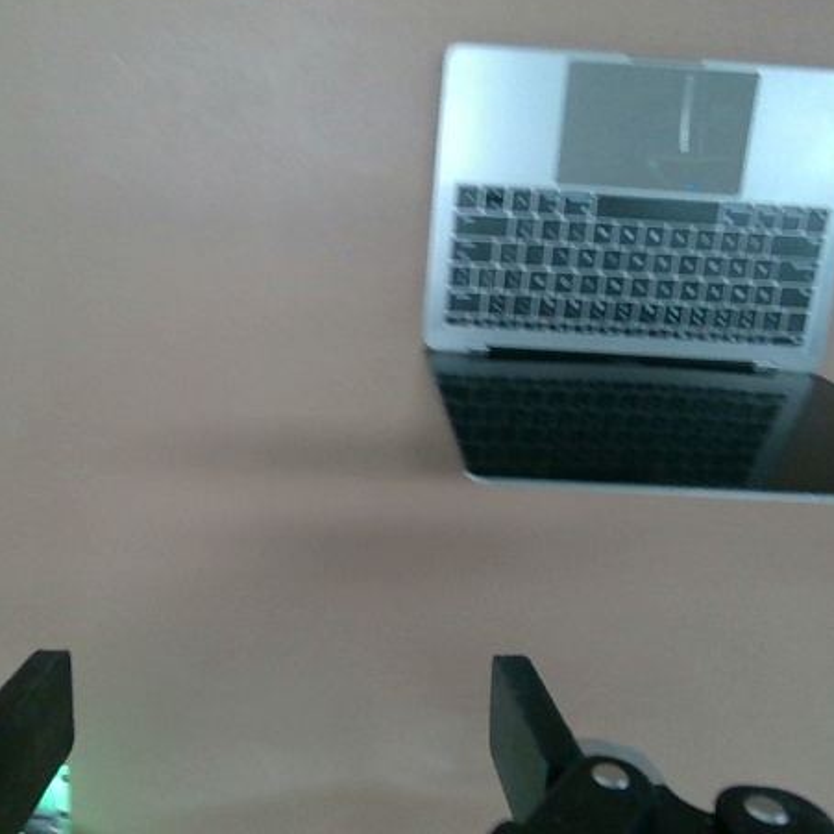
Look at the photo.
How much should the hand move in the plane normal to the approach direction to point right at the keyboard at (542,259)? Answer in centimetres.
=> right 16.5 centimetres; up 13.1 centimetres
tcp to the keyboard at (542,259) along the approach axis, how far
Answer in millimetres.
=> 369 millimetres
